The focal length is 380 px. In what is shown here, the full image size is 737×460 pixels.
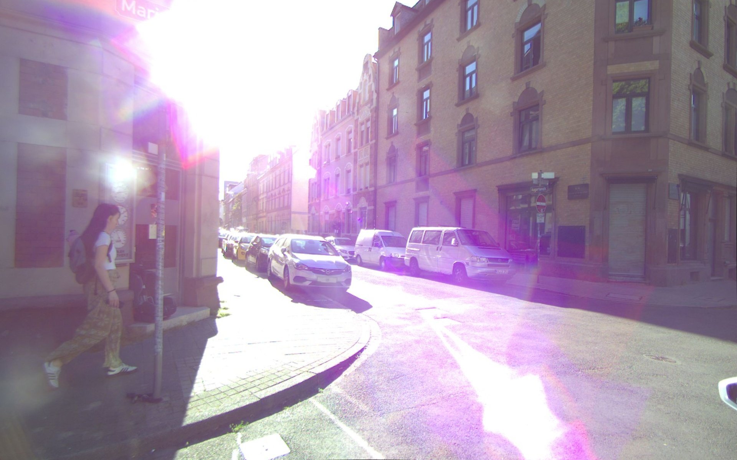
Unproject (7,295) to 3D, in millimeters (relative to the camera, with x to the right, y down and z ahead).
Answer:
(-4025, 664, 4181)

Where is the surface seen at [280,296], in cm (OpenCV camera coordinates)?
(-212, 141, 877)

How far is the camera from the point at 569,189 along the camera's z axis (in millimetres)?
13640

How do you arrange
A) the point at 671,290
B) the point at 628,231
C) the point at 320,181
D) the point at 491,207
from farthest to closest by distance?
1. the point at 320,181
2. the point at 491,207
3. the point at 628,231
4. the point at 671,290

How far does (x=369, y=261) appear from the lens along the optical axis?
18815mm

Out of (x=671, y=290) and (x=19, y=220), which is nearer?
(x=19, y=220)

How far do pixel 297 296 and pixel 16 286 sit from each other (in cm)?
531

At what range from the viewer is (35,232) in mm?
4312

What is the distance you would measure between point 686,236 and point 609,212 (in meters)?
4.17

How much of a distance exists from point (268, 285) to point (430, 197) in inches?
518

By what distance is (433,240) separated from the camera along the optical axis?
14.5m

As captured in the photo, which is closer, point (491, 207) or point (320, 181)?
point (491, 207)

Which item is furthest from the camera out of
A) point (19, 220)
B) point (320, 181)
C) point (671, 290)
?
point (320, 181)

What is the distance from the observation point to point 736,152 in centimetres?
1598

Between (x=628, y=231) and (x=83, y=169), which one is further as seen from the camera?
(x=628, y=231)

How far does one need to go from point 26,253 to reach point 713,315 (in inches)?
452

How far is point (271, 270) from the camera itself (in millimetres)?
12214

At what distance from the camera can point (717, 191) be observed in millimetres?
15051

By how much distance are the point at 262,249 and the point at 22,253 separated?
1061 cm

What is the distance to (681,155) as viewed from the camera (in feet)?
43.0

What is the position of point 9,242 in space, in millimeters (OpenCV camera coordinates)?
(-3999, 99, 4177)

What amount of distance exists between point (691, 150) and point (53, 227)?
18046 millimetres

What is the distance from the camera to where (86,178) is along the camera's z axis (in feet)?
14.9
